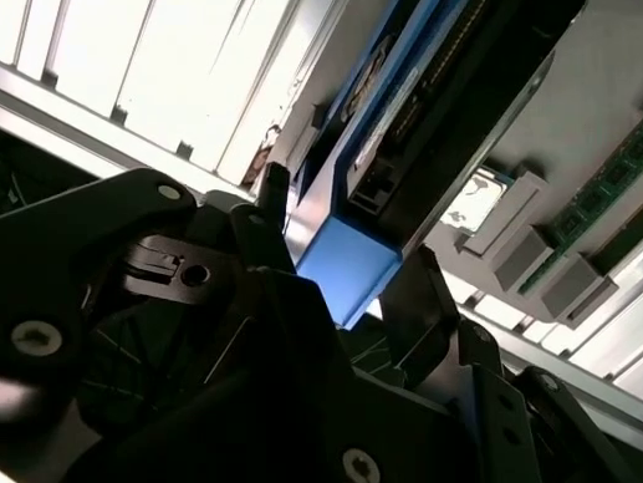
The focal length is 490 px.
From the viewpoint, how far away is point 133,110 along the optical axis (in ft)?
0.874

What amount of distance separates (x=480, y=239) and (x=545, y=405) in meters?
0.175

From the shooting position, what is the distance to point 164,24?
0.246 meters

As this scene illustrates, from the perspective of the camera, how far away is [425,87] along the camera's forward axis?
4.22 inches

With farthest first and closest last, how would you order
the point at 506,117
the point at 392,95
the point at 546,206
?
the point at 546,206, the point at 392,95, the point at 506,117

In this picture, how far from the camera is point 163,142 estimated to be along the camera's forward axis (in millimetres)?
274

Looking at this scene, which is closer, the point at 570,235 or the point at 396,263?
the point at 396,263

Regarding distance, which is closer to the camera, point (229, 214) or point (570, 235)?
point (229, 214)

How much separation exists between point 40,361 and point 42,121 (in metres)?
0.258

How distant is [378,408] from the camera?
84 mm

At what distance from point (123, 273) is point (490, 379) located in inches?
3.03

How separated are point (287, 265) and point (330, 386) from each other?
38 mm

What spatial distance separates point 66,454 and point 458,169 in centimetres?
9.5

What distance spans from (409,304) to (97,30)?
0.216m

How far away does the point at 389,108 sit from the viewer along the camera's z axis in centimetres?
12.5

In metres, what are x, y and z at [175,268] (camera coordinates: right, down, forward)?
(-0.030, 0.006, 0.101)

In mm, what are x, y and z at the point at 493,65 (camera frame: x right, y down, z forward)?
(35, -36, 104)

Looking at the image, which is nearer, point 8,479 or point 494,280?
point 8,479

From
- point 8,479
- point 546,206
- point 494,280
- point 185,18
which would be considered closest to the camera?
point 8,479

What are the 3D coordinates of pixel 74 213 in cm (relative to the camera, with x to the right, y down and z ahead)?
(-4.4, -0.5, 8.5)

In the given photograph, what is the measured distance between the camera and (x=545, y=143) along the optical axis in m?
0.260

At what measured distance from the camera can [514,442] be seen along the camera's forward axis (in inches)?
3.36

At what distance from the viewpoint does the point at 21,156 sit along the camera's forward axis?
113.6 cm
